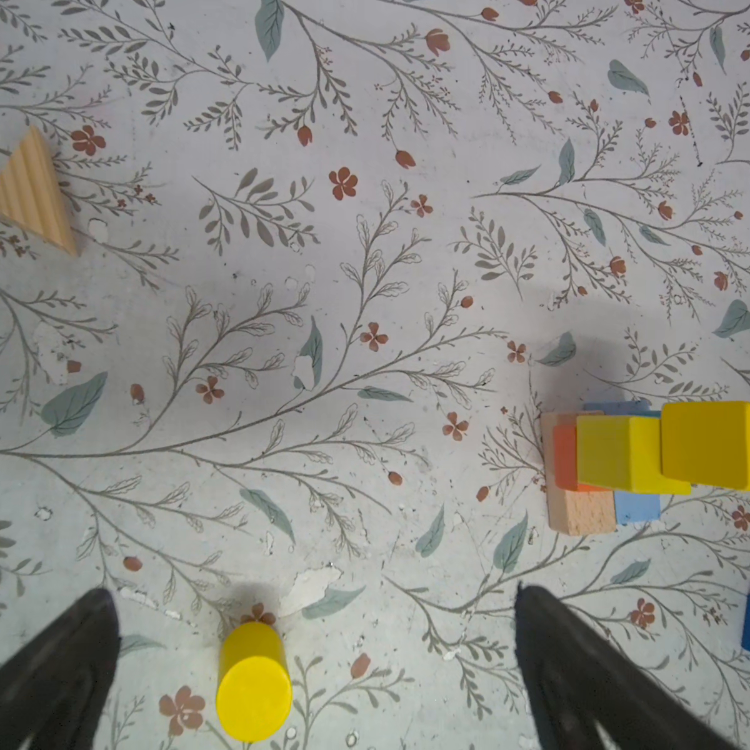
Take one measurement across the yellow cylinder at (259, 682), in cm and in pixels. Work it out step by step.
Actual span ≈ 2.8 cm
Edge pixels: (219, 682), (291, 682)
Span in the image = 291 − 219 = 72 px
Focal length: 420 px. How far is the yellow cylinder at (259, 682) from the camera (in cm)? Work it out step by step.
Depth = focal length × actual span ÷ span in the image = 420 × 2.8 ÷ 72 = 16.3 cm
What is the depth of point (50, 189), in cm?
18.8
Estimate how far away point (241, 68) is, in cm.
22.4
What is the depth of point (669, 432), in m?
0.17
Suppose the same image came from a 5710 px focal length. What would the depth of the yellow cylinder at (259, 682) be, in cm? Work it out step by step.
Depth = focal length × actual span ÷ span in the image = 5710 × 2.8 ÷ 72 = 222.1 cm
